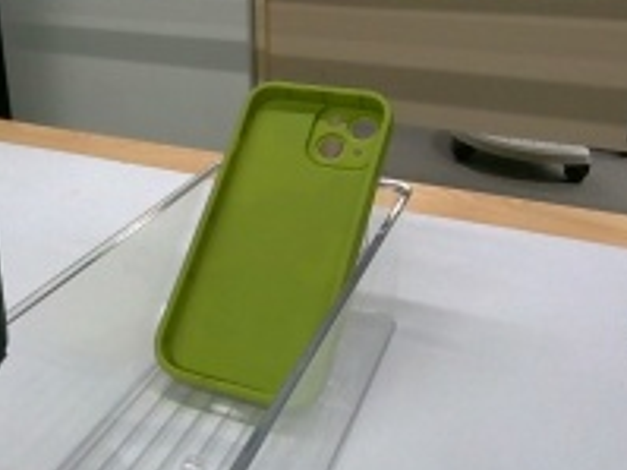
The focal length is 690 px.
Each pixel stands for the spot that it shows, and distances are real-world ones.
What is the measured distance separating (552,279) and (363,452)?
171mm

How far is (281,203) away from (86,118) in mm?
1628

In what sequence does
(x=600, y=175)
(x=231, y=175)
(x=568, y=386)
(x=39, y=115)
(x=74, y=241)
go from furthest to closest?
1. (x=600, y=175)
2. (x=39, y=115)
3. (x=74, y=241)
4. (x=231, y=175)
5. (x=568, y=386)

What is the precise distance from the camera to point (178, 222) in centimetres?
31.2

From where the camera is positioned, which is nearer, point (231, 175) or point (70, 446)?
point (70, 446)

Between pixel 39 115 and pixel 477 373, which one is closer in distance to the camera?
pixel 477 373

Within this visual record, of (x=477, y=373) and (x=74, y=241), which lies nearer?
(x=477, y=373)

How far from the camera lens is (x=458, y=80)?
144.0cm

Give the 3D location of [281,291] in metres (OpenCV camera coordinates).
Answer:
(-0.014, 0.024, 0.301)

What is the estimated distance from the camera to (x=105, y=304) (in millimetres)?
268

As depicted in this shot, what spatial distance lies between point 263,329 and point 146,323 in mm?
52

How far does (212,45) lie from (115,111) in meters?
0.363

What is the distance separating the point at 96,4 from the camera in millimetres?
1630

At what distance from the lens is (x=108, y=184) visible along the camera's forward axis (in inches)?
19.40

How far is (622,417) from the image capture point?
29.1cm

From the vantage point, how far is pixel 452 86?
1.450m

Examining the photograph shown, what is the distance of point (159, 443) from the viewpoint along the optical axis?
0.880 ft

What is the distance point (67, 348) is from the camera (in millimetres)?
252

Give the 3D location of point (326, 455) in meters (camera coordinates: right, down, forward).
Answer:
(0.004, 0.081, 0.262)

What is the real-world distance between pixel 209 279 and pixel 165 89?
145.5 centimetres

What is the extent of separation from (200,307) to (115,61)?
153.0 cm

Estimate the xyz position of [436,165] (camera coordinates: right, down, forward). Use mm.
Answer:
(373, -216, 2135)

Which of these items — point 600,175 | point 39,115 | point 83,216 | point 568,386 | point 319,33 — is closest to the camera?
point 568,386
